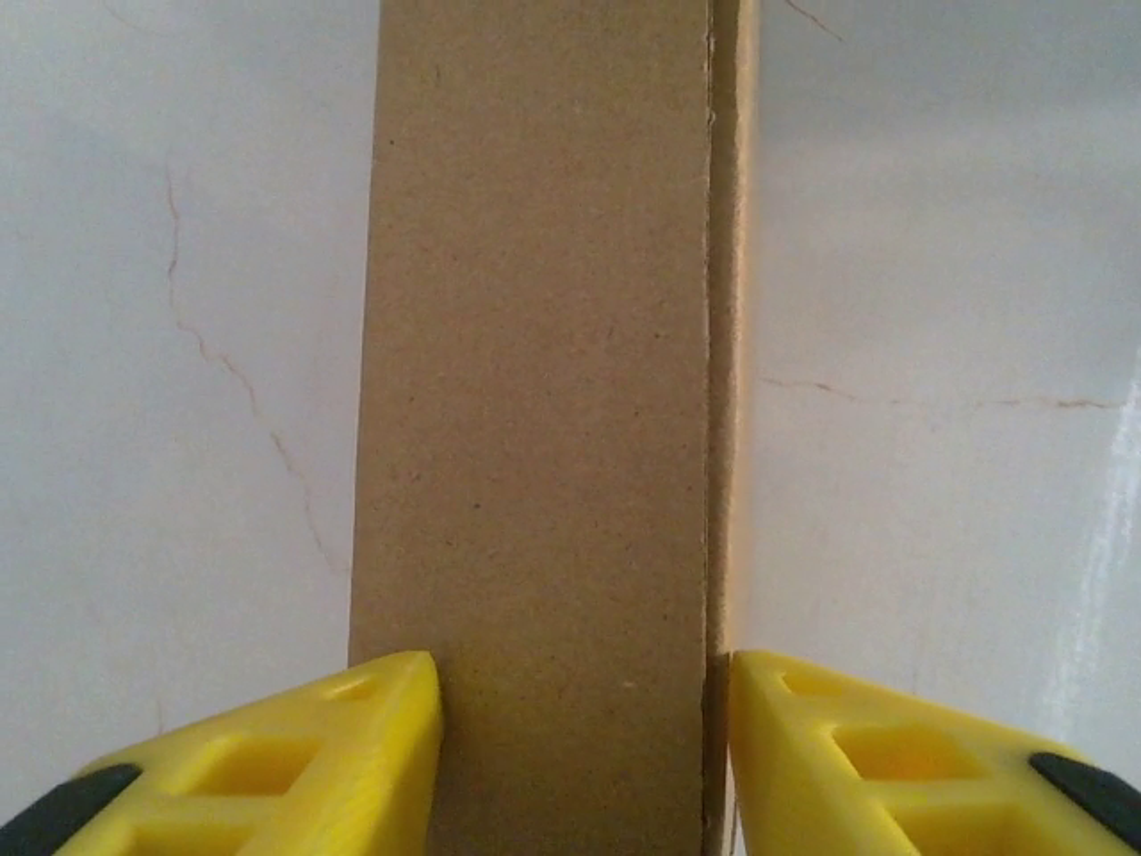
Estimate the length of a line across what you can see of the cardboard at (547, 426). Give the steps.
Actual size ~ 5.1 cm
Opposite edges: (361, 420), (733, 433)
Size in the image = sqrt((733 - 361)**2 + (433 - 420)**2) = 372 px
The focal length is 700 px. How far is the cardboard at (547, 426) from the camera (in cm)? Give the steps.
Depth = focal length * actual size / size in the image = 700 * 5.1 / 372 = 9.6 cm
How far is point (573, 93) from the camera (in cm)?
9.5
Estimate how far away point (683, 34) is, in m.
0.092
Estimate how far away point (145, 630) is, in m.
0.297
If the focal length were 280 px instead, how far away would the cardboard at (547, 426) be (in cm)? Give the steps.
Depth = focal length * actual size / size in the image = 280 * 5.1 / 372 = 3.8 cm
